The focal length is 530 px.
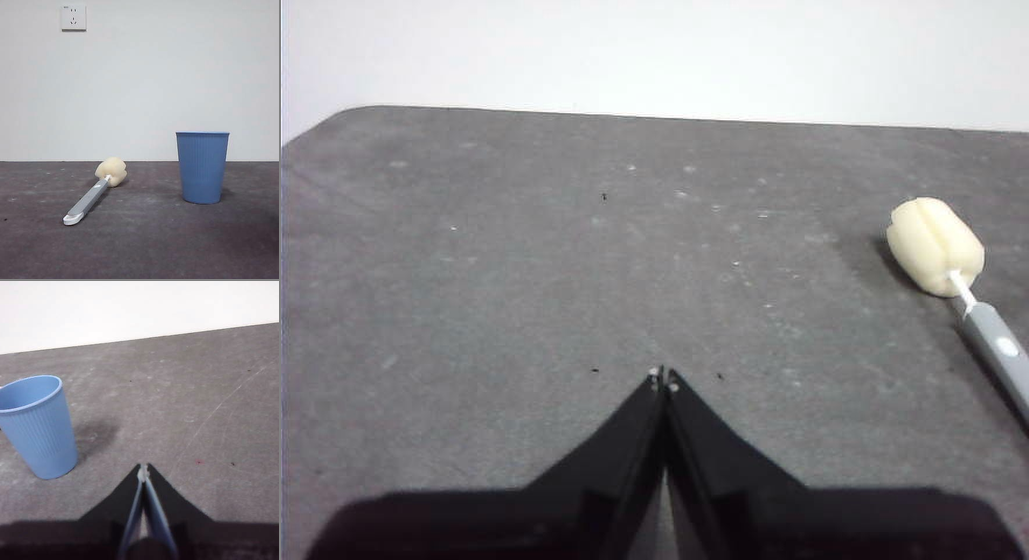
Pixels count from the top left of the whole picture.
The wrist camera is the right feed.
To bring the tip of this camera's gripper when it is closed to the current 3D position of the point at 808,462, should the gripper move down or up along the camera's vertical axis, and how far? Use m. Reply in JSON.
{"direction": "down", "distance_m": 0.060}

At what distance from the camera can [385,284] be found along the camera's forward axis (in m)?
0.36

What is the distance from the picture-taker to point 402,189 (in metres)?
0.48

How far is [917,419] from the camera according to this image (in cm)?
29.1

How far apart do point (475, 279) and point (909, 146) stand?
1.914 ft

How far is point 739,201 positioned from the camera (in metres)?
0.52

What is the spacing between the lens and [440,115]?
671 millimetres

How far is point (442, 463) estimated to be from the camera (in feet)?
0.80

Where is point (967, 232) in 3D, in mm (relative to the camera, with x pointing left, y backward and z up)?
(-222, -391, 36)

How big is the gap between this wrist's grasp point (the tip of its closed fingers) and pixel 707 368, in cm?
19.2

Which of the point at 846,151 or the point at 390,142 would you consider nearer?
the point at 390,142

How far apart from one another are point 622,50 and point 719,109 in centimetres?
15.0

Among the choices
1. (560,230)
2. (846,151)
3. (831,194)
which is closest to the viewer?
(560,230)

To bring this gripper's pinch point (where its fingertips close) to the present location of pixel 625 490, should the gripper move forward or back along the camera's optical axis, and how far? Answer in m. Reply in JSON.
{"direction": "back", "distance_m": 0.043}

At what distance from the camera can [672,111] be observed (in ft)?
2.38

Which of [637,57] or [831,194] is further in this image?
[637,57]

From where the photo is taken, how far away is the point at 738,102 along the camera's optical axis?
72.6 cm

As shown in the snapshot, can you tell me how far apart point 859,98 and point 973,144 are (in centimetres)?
16.3

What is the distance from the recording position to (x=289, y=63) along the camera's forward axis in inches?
25.80

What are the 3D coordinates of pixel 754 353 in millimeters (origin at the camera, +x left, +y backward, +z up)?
(-56, -327, -45)

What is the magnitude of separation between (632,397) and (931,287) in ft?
1.14

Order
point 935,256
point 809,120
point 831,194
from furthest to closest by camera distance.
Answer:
point 809,120 > point 831,194 > point 935,256

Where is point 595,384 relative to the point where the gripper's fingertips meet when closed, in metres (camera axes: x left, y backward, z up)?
(0.039, -0.171, -0.028)

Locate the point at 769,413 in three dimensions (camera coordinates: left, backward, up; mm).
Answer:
(-57, -286, -72)

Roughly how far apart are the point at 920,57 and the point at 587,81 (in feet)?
1.45

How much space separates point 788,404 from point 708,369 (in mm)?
49

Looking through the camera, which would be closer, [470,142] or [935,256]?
[935,256]
